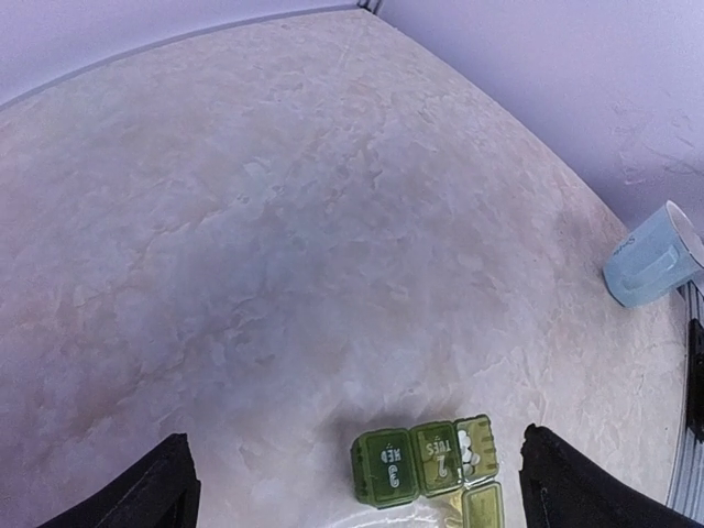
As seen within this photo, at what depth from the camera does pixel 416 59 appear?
0.489 metres

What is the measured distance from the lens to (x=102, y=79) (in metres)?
0.277

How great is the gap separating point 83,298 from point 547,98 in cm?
65.0

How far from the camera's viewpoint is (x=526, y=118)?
57.5 centimetres

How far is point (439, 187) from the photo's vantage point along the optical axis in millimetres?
348

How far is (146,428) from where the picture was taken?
0.168 m

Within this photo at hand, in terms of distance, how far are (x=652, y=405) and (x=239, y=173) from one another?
0.460m

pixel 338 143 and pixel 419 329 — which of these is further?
pixel 338 143

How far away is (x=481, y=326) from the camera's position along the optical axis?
27.9 centimetres

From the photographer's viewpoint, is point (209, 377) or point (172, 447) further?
point (209, 377)

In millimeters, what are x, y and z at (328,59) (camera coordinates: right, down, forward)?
(-29, -236, 407)

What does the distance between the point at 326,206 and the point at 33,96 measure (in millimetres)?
290

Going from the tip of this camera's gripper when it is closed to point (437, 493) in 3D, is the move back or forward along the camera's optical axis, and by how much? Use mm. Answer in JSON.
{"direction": "forward", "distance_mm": 86}

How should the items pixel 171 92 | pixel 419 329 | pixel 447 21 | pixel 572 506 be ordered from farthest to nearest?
pixel 447 21 > pixel 171 92 > pixel 419 329 > pixel 572 506

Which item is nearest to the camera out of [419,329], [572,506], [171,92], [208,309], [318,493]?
[572,506]

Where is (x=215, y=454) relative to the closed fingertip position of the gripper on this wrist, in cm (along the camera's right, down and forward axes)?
(-7.2, 4.7, 8.0)

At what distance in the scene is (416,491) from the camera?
17.6 cm

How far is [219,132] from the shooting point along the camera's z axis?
0.950 feet

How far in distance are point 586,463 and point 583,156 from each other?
0.618m

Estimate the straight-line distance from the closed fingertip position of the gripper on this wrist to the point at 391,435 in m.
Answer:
0.102

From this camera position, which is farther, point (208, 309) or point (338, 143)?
point (338, 143)

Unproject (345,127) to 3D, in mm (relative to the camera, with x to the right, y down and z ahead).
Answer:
(-7, -128, 347)

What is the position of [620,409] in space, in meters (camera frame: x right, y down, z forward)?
(0.252, 0.137, 0.288)

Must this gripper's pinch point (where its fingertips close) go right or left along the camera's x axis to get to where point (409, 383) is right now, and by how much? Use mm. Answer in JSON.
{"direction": "right", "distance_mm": 34}

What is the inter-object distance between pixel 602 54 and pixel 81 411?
0.700 m

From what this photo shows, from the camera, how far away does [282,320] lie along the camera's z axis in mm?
228

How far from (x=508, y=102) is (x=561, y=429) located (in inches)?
20.70
